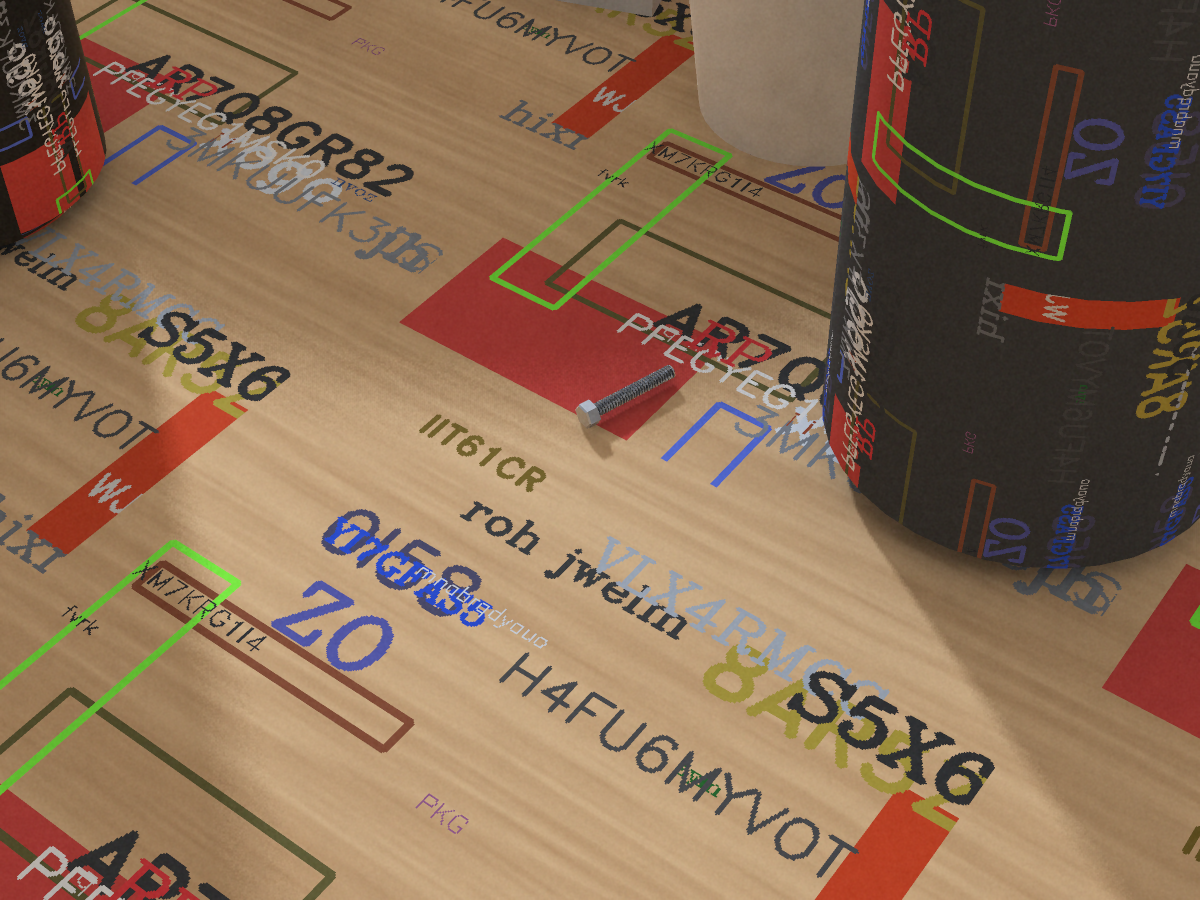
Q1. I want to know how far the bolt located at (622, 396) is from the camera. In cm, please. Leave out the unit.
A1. 35.8

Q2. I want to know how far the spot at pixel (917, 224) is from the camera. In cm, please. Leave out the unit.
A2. 28.5

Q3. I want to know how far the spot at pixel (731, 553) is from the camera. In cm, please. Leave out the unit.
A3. 33.3

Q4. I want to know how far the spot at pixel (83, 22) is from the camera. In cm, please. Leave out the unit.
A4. 46.2

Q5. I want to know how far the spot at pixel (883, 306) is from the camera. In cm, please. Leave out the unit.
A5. 30.3

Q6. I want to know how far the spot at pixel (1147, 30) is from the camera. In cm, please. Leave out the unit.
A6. 24.3

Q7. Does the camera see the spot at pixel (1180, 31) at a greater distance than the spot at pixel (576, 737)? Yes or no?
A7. no

